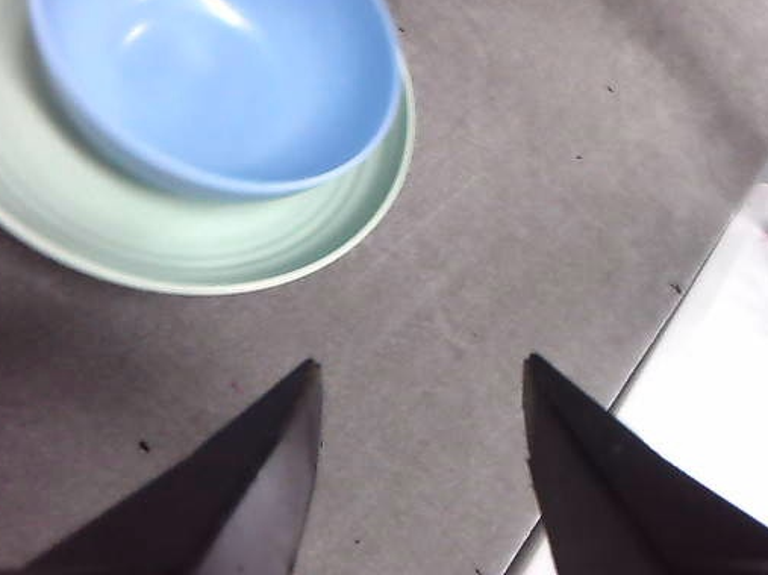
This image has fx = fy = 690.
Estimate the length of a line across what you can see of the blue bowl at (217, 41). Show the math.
Physical size ≈ 15.2 cm
Edge pixels: (34, 31), (393, 31)
Size in the image = 393 - 34 = 359 px
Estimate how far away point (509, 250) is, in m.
0.406
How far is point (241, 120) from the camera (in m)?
0.331
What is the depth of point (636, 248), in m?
0.444
